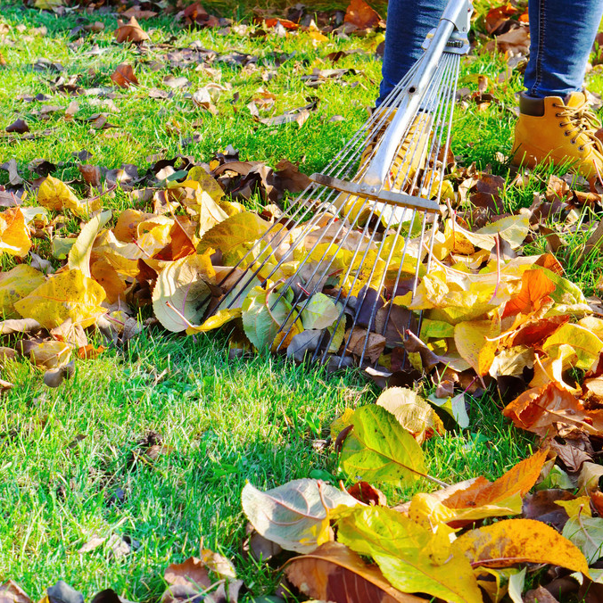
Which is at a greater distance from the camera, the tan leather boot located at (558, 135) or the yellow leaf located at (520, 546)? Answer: the tan leather boot
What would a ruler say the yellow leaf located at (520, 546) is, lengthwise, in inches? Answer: approx. 4.7 in
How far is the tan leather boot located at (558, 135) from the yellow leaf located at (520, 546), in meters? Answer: approx. 1.048 m
